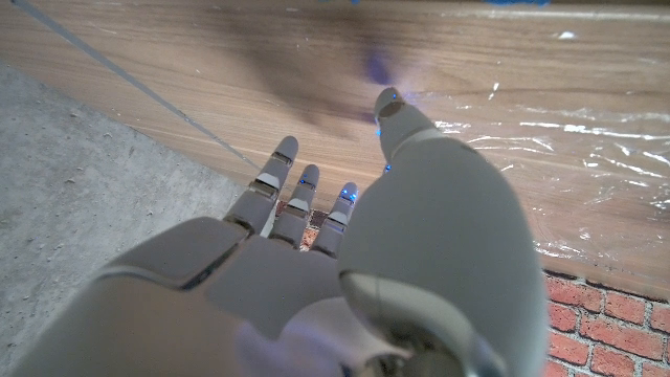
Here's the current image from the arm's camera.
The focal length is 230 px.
Question: Compared to the spot at (557, 200), how much farther from the lens is the spot at (143, 167), in centimetres? A rough figure will do.
Answer: 24 cm.

Question: How far is the spot at (197, 75) from where the picture was taken, in centimetres? A rough figure will do.
Answer: 19 cm.

Question: Camera-to-spot at (109, 254) range, in centimetres? A rough figure will do.
Answer: 44 cm.

Question: Looking at this photo, is the spot at (174, 78) farther from the camera than the spot at (538, 209)? Yes or no?
Answer: No.

